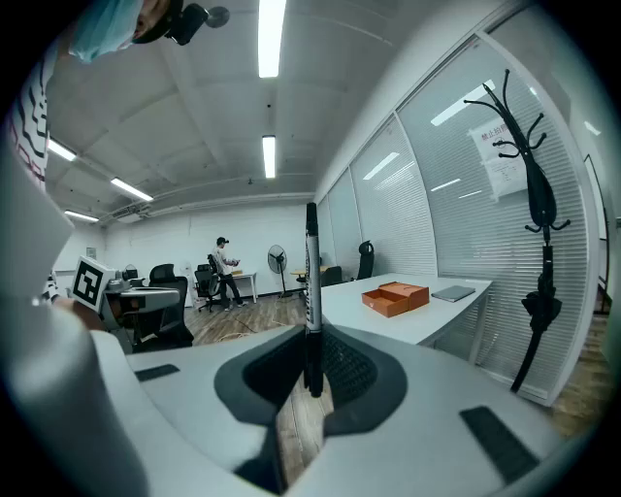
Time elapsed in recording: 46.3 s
(1) Let me check the distance from the slim black marker pen near column 311, row 290 to the spot at column 263, row 233.
Solution: That's roughly 417 cm.
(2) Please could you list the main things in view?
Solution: Marker, gripper, orange box, tables, chairs, fan, coat rack, people
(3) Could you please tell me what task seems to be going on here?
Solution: Gripping a marker pen
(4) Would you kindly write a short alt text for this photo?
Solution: A wide-angle view of a gripper in a bright office with white tables and frosted glass partitions.
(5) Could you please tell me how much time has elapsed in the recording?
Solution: 46.3 s
